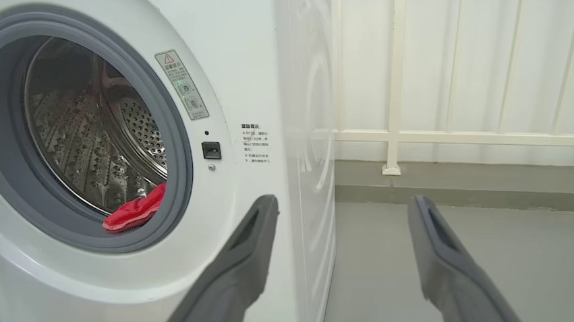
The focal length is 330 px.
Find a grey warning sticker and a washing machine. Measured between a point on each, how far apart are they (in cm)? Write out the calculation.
Grey warning sticker: at (168, 59), depth ≈ 36.3 cm
Washing machine: at (115, 38), depth ≈ 36.1 cm
Difference in the image plane ≈ 6.5 cm
Depth difference = 36.3 - 36.1 = 0.2 cm
Total distance = √(difference in the image plane² + depth difference²) = √(6.5² + 0.2²) = 6.5 cm
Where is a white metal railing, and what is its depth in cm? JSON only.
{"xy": [537, 140], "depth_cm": 113.5}
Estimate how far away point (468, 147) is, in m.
1.264
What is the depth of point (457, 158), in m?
1.285
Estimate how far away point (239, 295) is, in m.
0.071
